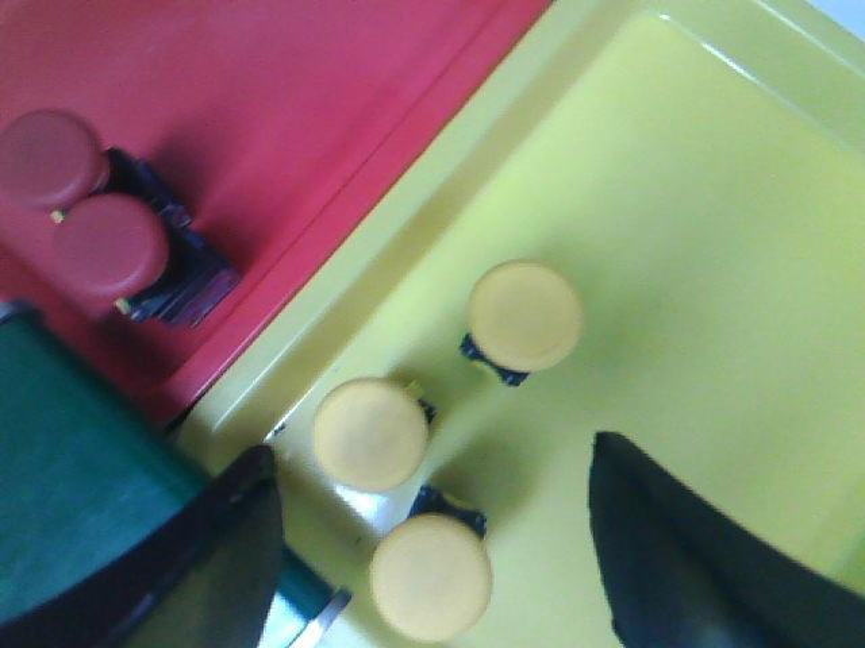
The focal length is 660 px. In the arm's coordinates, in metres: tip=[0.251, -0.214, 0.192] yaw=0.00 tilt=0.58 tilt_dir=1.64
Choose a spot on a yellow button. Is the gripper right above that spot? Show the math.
Yellow button: pixel (430, 573)
Going straight down, the gripper lands at: (463, 472)
Error right in the image ≈ -0.010 m
Error up in the image ≈ -0.029 m
Image right, in the arm's axes = (cos(yaw), sin(yaw)) = (cos(0.00), sin(0.00)) = (1.000, 0.000)
Image up, in the arm's axes = (-sin(yaw), cos(yaw)) = (0.000, 1.000)
Move = error right × image right + error up × image up = -0.010 × (1.000, 0.000) + (-0.029) × (0.000, 1.000) = (-0.010, -0.029) m
Target = tip + move = (0.251, -0.214) + (-0.010, -0.029) = (0.241, -0.243) m
Length of the move = √((-0.010)² + (-0.029)²) = 0.031 m
Lined up (within 0.02 m)? 0.031 ≥ 0.02, so no
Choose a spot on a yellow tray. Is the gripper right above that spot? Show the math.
Yellow tray: pixel (665, 149)
Going straight down, the gripper lands at: (463, 472)
Error right in the image ≈ 0.096 m
Error up in the image ≈ 0.142 m
Image right, in the arm's axes = (cos(yaw), sin(yaw)) = (cos(0.00), sin(0.00)) = (1.000, 0.000)
Image up, in the arm's axes = (-sin(yaw), cos(yaw)) = (0.000, 1.000)
Move = error right × image right + error up × image up = 0.096 × (1.000, 0.000) + 0.142 × (0.000, 1.000) = (0.096, 0.142) m
Target = tip + move = (0.251, -0.214) + (0.096, 0.142) = (0.347, -0.072) m
Length of the move = √(0.096² + 0.142²) = 0.171 m
Lined up (within 0.02 m)? 0.171 ≥ 0.02, so no
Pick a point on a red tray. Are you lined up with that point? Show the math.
Red tray: pixel (280, 111)
Going straight down, the gripper lands at: (463, 472)
Error right in the image ≈ -0.081 m
Error up in the image ≈ 0.167 m
Image right, in the arm's axes = (cos(yaw), sin(yaw)) = (cos(0.00), sin(0.00)) = (1.000, 0.000)
Image up, in the arm's axes = (-sin(yaw), cos(yaw)) = (0.000, 1.000)
Move = error right × image right + error up × image up = -0.081 × (1.000, 0.000) + 0.167 × (0.000, 1.000) = (-0.081, 0.167) m
Target = tip + move = (0.251, -0.214) + (-0.081, 0.167) = (0.170, -0.047) m
Length of the move = √((-0.081)² + 0.167²) = 0.186 m
Lined up (within 0.02 m)? 0.186 ≥ 0.02, so no
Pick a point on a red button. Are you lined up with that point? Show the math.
Red button: pixel (52, 158)
Going straight down, the gripper lands at: (463, 472)
Error right in the image ≈ -0.138 m
Error up in the image ≈ 0.110 m
Image right, in the arm's axes = (cos(yaw), sin(yaw)) = (cos(0.00), sin(0.00)) = (1.000, 0.000)
Image up, in the arm's axes = (-sin(yaw), cos(yaw)) = (0.000, 1.000)
Move = error right × image right + error up × image up = -0.138 × (1.000, 0.000) + 0.110 × (0.000, 1.000) = (-0.138, 0.110) m
Target = tip + move = (0.251, -0.214) + (-0.138, 0.110) = (0.113, -0.104) m
Length of the move = √((-0.138)² + 0.110²) = 0.176 m
Lined up (within 0.02 m)? 0.176 ≥ 0.02, so no
